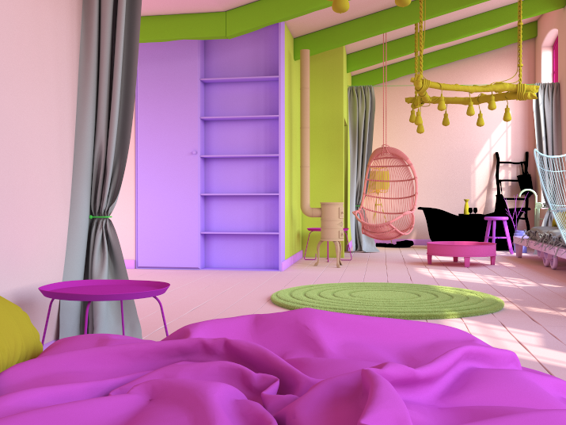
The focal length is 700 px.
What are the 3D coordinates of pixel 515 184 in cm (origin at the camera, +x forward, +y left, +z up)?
(1334, -431, 52)

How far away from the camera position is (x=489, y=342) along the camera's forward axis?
4.28 meters

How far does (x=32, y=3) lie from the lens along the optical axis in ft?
11.2

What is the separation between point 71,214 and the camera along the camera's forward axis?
3840 mm

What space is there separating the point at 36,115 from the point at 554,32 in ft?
35.7

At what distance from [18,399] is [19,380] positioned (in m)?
0.27

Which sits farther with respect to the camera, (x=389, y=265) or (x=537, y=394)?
(x=389, y=265)

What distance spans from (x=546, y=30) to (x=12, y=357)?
1213 cm

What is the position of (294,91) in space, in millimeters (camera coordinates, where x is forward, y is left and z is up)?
(9669, -150, 1662)

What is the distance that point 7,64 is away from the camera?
318cm

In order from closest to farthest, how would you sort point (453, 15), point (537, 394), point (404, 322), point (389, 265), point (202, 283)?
point (537, 394) → point (404, 322) → point (202, 283) → point (389, 265) → point (453, 15)

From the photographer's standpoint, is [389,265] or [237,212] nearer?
[237,212]

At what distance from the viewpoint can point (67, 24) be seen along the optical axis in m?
3.80

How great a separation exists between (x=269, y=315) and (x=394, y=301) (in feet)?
11.6

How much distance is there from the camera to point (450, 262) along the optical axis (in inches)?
384

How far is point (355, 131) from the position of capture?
465 inches

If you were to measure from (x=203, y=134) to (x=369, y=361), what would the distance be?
7024 mm

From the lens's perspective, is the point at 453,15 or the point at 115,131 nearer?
the point at 115,131

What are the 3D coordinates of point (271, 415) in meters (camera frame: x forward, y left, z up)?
(1.45, 0.03, -0.42)

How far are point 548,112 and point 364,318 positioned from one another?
10.1 meters

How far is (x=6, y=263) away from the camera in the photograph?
125 inches

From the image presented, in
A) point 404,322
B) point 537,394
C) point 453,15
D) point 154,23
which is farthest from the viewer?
point 453,15

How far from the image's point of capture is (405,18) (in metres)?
9.40
